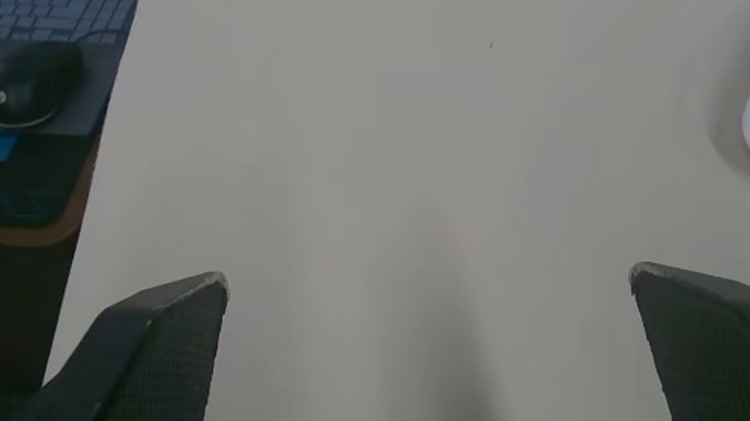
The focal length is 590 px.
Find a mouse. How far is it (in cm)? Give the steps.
Pixel: (38, 77)
Edge pixels: (5, 60), (63, 102)
Size in the image = sqrt((63 - 5)**2 + (102 - 60)**2) = 72 px
Real size ~ 5.6 cm
Depth = focal length * real size / size in the image = 590 * 5.6 / 72 = 45.9 cm
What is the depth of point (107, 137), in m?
0.23
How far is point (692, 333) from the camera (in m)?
0.08
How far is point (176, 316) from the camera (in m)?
0.08
